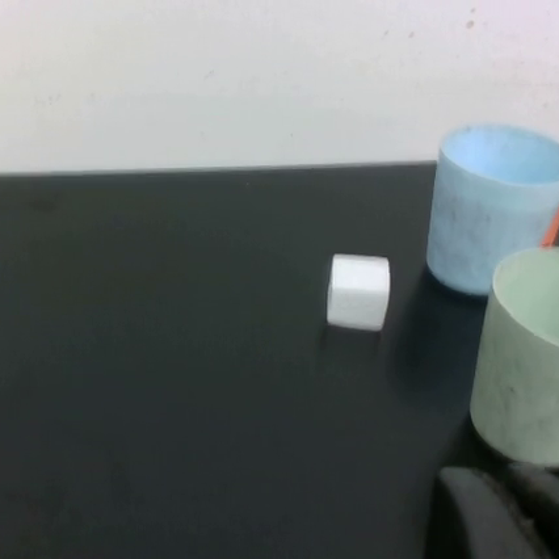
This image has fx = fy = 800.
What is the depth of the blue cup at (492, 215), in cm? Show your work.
True size ≈ 10.9 cm
Edge pixels: (468, 295), (519, 127)
Apparent size = √((519 - 468)² + (295 - 127)²) = 176 px
Distance = focal length × true size / apparent size = 800 × 10.9 / 176 = 49.5 cm
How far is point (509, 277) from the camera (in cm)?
40.8
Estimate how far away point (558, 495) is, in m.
0.102
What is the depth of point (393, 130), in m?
0.649
